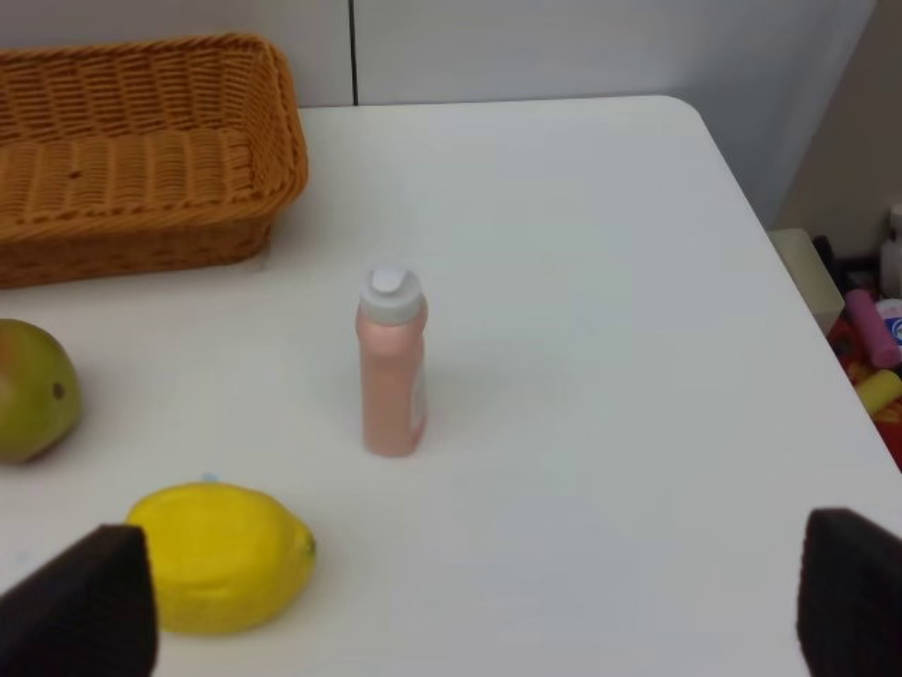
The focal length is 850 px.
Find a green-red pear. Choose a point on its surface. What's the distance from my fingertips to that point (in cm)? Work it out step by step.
Where the fingertips would meet: at (485, 561), depth ≈ 12.0 cm
Green-red pear: at (31, 388), depth ≈ 41.0 cm
Ahead = object depth − fingertip depth = 41.0 − 12.0 = 29.0 cm
Right of the fingertips ≈ -20.5 cm
Down from the fingertips ≈ -0.9 cm
Straight-line distance = √(ahead² + right² + down²) = √(29.0² + (-20.5)² + (-0.9)²) = 35.5 cm
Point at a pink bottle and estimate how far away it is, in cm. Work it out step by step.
Location: (392, 364)
Edges: (360, 361), (423, 361)
Size in the image = 423 − 360 = 63 px
Physical size ≈ 3.1 cm
Distance = focal length × physical size / size in the image = 850 × 3.1 / 63 = 41.8 cm
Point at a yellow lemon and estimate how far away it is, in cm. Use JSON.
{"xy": [227, 554], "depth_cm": 35.0}
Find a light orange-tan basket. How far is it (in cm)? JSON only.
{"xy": [143, 157], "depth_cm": 60.7}
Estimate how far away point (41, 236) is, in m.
0.464
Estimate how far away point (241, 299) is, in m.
0.518
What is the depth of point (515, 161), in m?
0.630
